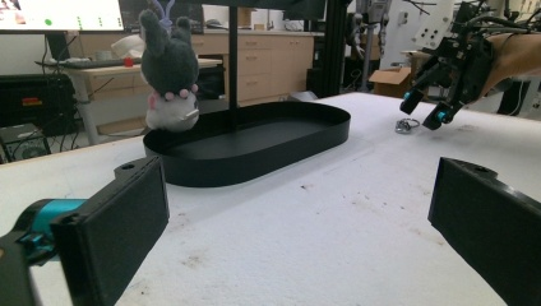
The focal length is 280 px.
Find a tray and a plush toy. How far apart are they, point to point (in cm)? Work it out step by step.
Tray: at (245, 142), depth ≈ 37.7 cm
Plush toy: at (170, 66), depth ≈ 28.6 cm
Difference across the image ≈ 10.3 cm
Depth difference = 37.7 − 28.6 = 9.1 cm
Total distance = √(difference across the image² + depth difference²) = √(10.3² + 9.1²) = 13.7 cm
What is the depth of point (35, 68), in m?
2.42
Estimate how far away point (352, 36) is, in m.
3.51
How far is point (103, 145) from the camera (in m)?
0.37
